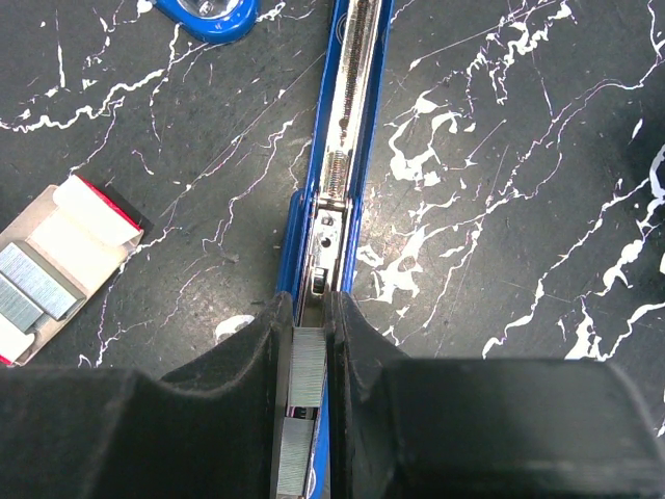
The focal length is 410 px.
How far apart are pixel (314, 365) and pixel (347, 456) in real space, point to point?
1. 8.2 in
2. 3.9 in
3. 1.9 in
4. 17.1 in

2

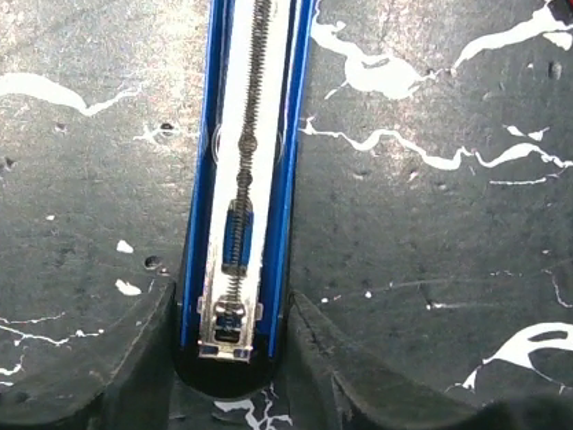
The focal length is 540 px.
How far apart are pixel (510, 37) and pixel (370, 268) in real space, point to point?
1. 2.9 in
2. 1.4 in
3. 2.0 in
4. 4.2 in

1

